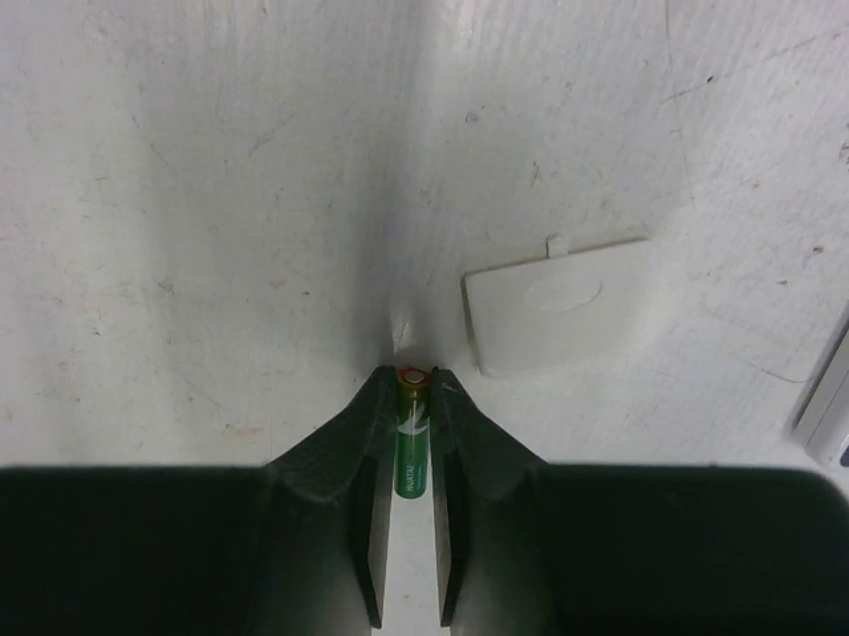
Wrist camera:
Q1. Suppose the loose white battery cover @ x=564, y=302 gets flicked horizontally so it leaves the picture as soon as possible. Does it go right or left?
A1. right

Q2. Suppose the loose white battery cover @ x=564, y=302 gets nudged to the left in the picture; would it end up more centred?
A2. yes

